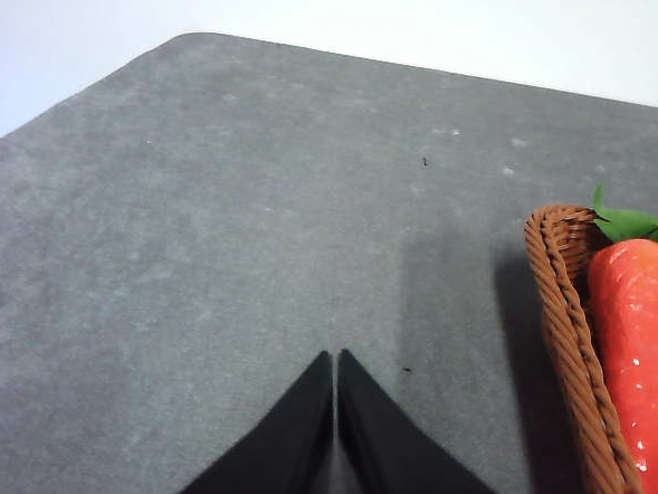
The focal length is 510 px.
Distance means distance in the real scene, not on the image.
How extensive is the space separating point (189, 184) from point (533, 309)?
0.875ft

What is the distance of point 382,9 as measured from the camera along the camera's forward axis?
0.676m

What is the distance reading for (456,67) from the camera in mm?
704

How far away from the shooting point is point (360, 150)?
0.481 metres

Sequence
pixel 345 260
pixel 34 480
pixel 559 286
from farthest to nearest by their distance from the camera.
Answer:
pixel 345 260, pixel 559 286, pixel 34 480

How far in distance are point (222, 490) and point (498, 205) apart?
0.394 m

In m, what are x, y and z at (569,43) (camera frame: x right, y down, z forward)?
(0.315, -0.268, 0.658)

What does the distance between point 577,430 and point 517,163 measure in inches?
13.76

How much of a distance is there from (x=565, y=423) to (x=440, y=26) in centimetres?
56.9

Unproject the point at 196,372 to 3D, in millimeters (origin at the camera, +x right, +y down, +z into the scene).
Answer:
(-67, 63, 259)

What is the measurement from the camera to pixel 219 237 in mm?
350

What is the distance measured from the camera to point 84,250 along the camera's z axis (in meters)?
0.324

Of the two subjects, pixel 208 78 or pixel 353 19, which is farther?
pixel 353 19

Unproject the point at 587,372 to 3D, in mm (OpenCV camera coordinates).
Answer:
(100, 49, 196)

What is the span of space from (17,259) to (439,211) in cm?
29.5

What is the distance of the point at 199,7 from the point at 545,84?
1.622 ft

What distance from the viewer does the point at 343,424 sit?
10.7 cm

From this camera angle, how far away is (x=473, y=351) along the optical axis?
0.955ft

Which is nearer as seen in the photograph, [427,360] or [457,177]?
[427,360]

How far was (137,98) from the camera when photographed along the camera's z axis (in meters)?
0.516

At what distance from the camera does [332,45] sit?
28.21 inches

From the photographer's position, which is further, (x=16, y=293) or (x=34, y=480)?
(x=16, y=293)

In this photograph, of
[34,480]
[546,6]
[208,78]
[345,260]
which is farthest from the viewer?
[546,6]
